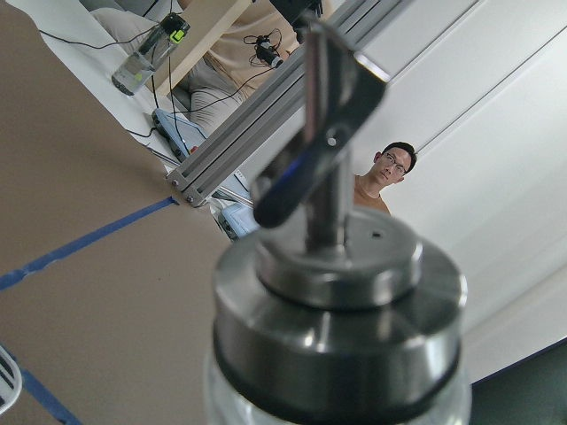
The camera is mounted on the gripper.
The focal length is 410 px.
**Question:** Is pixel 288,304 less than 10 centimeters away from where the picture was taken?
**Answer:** no

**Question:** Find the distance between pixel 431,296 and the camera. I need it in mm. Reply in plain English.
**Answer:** Pixel 431,296 sits 157 millimeters from the camera.

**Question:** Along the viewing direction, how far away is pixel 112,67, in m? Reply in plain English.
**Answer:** In this image, the depth of pixel 112,67 is roughly 1.097 meters.

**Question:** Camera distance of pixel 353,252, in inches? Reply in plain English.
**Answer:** Pixel 353,252 lies at roughly 6.2 inches from the camera.

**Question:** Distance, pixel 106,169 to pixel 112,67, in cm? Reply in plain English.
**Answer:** The distance of pixel 106,169 from pixel 112,67 is about 71.7 centimeters.

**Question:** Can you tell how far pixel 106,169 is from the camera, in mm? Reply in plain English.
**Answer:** The distance from the camera to pixel 106,169 is 509 millimeters.

